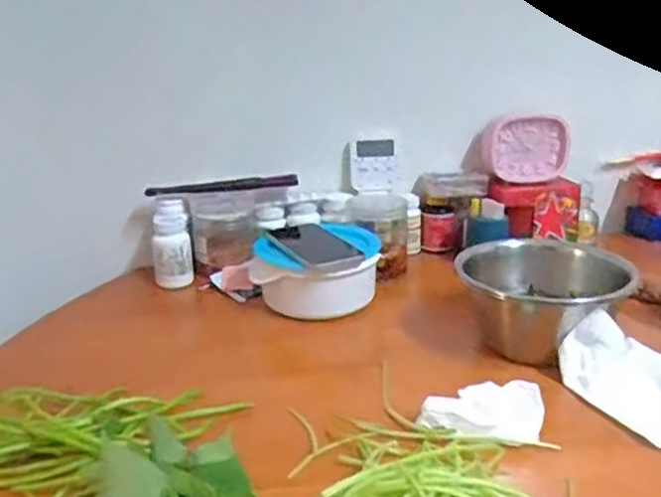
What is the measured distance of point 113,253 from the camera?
1.013m

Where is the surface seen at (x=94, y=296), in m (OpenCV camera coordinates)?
(-0.305, 0.062, 0.835)

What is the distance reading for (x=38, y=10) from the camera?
2.082 ft

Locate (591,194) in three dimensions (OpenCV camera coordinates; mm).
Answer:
(409, -85, 1014)

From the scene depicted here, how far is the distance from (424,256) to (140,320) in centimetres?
42.4

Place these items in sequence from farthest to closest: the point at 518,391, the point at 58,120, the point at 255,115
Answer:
the point at 255,115 > the point at 58,120 > the point at 518,391

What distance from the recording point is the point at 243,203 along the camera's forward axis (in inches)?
36.12

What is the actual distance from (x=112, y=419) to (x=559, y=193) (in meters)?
0.684

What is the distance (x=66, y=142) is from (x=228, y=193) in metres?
0.221

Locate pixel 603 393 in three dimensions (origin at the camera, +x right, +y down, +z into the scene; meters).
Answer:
(0.243, 0.129, 0.574)

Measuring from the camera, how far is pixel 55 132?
77.8cm

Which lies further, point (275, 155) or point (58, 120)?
point (275, 155)

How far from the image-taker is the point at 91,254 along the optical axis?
0.988 meters

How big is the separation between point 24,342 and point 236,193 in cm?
33.4

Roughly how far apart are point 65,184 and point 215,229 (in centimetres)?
20.8

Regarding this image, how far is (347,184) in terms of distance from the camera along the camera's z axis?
3.159 ft

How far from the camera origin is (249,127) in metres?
1.107

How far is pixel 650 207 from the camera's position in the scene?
1.033 m

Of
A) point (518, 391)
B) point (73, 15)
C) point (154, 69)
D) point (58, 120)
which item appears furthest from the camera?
point (154, 69)

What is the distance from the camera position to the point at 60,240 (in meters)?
0.925

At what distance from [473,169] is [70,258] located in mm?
616

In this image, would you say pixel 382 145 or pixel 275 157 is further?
pixel 275 157
